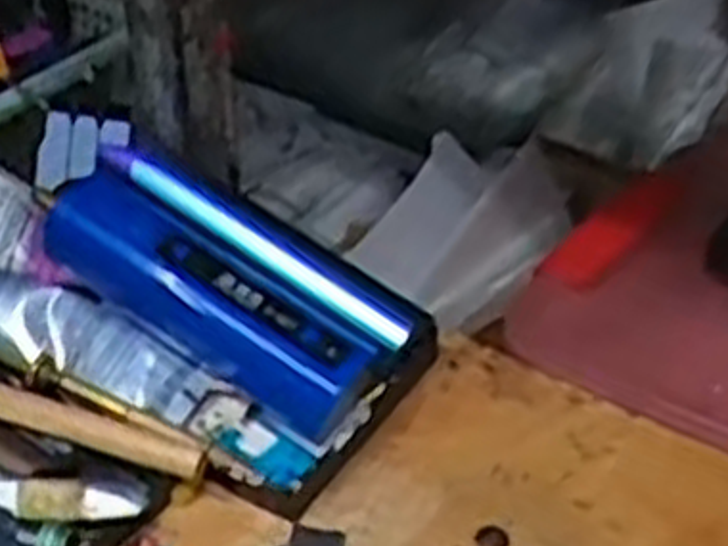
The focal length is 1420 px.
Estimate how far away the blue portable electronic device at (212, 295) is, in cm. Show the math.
Opposite edges: (71, 181), (371, 389)
Actual size ~ 13.9 cm
Size in the image = sqrt((371 - 71)**2 + (389 - 181)**2) = 365 px
Distance = focal length * actual size / size in the image = 1420 * 13.9 / 365 = 54.1 cm
